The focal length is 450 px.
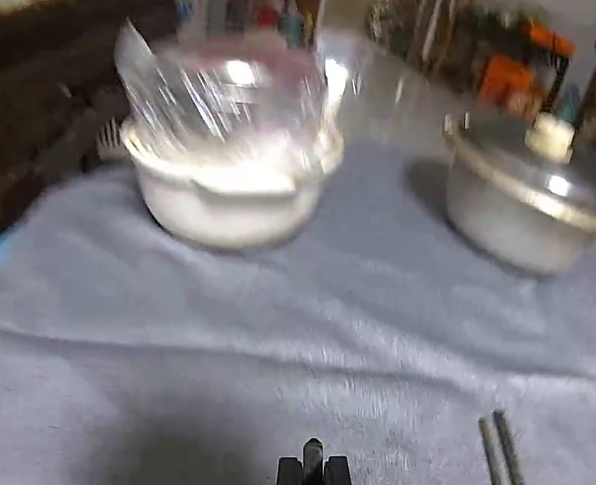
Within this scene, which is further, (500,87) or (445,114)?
(500,87)

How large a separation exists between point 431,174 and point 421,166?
0.074 ft

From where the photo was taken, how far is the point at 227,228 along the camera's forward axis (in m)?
0.345

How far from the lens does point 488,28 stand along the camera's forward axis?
3.420m

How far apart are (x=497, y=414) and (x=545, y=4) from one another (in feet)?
15.726

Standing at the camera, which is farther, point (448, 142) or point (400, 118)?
point (400, 118)

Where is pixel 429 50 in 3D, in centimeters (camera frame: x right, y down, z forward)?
(126.2, -198.2, 410.9)

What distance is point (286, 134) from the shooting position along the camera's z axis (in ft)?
1.040

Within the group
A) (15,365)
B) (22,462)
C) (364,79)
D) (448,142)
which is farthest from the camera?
(364,79)

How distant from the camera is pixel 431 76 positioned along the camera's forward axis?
4004 mm

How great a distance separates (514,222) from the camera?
1.289 ft

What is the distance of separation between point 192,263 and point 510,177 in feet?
0.928

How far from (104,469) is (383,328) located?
0.703 feet

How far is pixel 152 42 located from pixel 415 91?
3048mm

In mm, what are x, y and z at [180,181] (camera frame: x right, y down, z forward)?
(-83, -46, 315)

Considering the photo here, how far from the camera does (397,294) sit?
0.358 meters

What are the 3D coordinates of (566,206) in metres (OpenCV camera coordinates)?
(0.238, -0.045, 0.356)

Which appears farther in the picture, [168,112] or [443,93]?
[443,93]

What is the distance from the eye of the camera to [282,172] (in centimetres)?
31.6

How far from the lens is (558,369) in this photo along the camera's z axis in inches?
12.53

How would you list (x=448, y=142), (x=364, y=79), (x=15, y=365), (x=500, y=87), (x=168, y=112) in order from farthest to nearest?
(x=500, y=87) → (x=364, y=79) → (x=448, y=142) → (x=168, y=112) → (x=15, y=365)

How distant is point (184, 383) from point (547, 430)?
0.255m

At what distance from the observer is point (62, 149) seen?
48.5 centimetres
